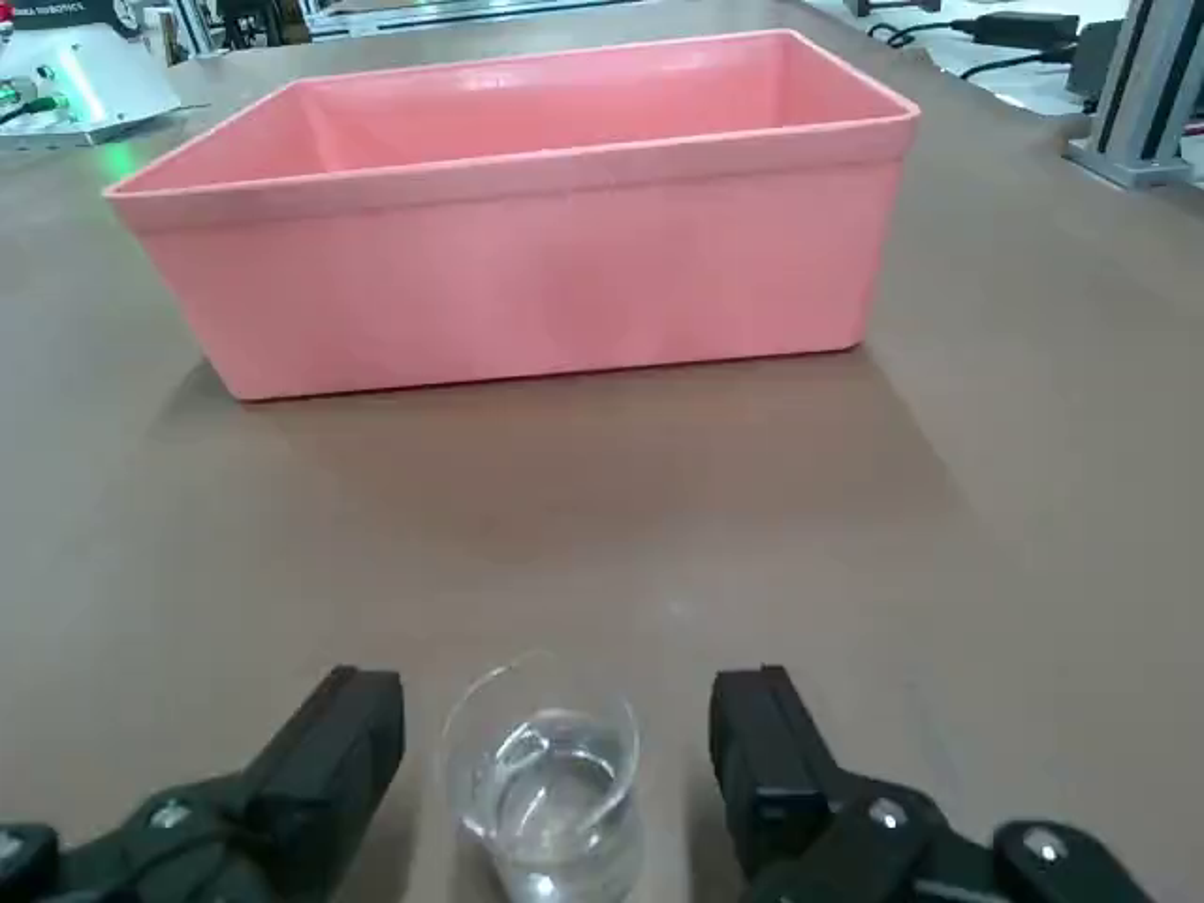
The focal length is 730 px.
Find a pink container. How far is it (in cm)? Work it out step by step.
Pixel: (636, 205)
Edges: (144, 246), (896, 182)
Size in pixels = √((896 − 144)² + (246 − 182)²) = 755 px
Real size ≈ 29.9 cm
Depth = focal length × real size / size in pixels = 730 × 29.9 / 755 = 28.9 cm
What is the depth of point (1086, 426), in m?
0.279
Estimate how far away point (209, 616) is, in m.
0.239
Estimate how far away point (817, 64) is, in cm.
38.4
